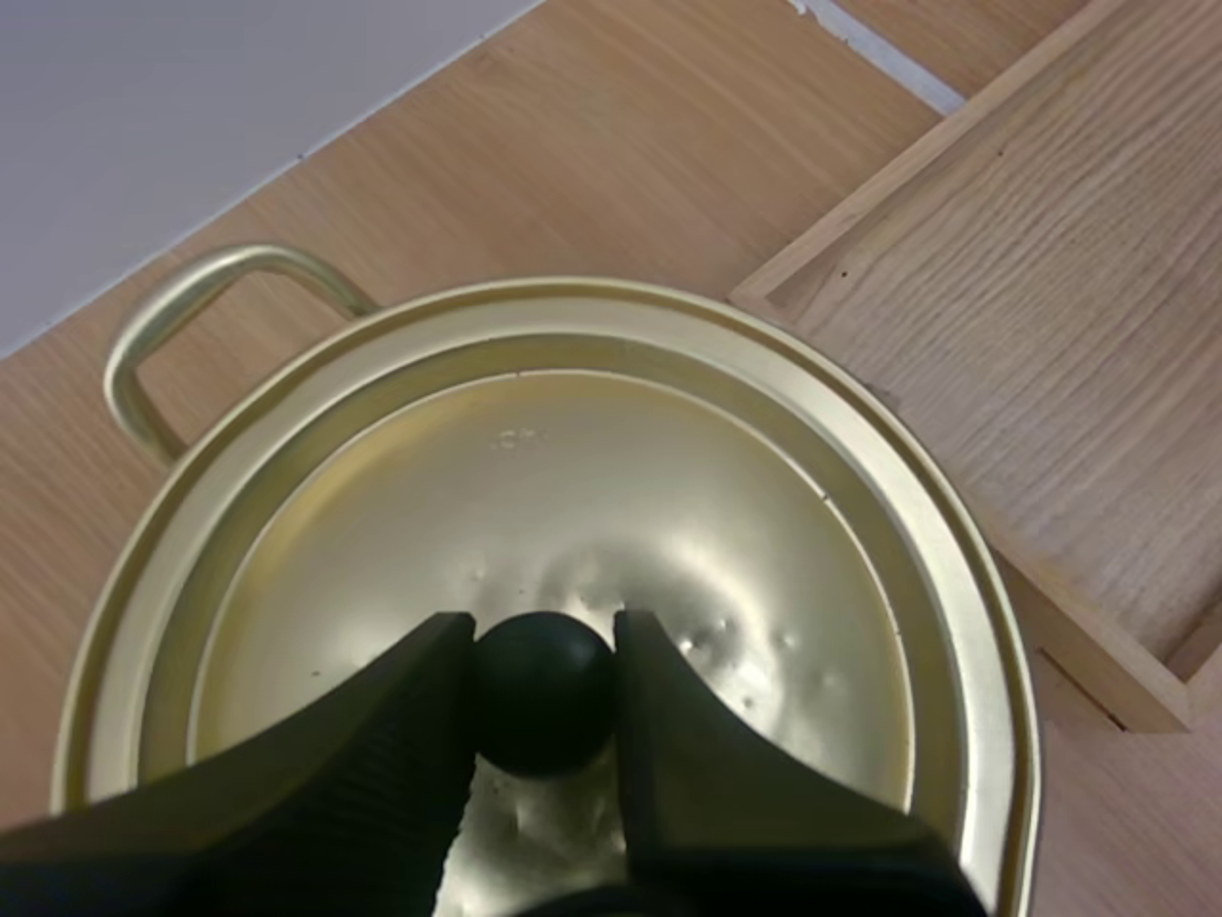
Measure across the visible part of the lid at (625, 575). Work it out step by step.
Physical size ≈ 16.5 cm
Endpoints: (143, 521), (1012, 619)
Size in the image = √((1012 - 143)² + (619 - 521)²) = 875 px
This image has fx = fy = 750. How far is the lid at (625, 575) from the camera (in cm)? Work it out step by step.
Depth = focal length × physical size / size in the image = 750 × 16.5 / 875 = 14.1 cm
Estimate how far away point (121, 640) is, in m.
0.137
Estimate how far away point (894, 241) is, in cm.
23.9
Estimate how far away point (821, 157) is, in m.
0.261
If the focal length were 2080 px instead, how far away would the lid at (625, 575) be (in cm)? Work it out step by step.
Depth = focal length × physical size / size in the image = 2080 × 16.5 / 875 = 39.2 cm
